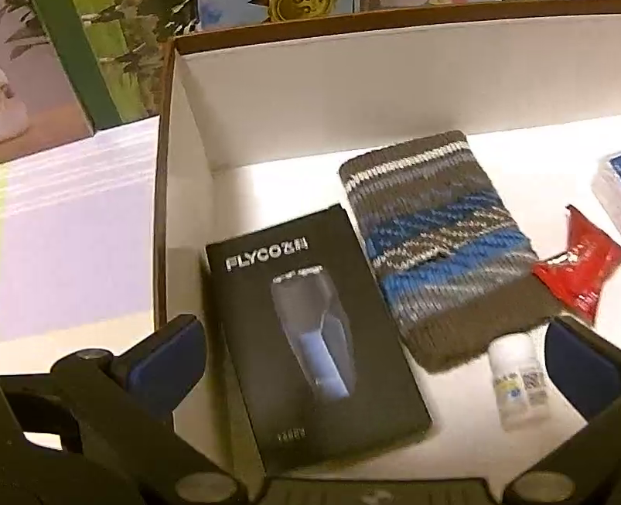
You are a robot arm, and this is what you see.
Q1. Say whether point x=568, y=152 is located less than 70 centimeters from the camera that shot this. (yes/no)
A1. yes

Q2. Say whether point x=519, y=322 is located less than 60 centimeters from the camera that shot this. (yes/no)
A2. yes

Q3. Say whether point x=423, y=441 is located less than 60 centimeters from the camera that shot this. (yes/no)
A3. yes

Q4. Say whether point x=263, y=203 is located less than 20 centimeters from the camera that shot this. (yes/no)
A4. no

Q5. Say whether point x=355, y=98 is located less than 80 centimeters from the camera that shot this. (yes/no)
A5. yes

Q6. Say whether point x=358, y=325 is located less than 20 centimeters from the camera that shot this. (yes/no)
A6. no

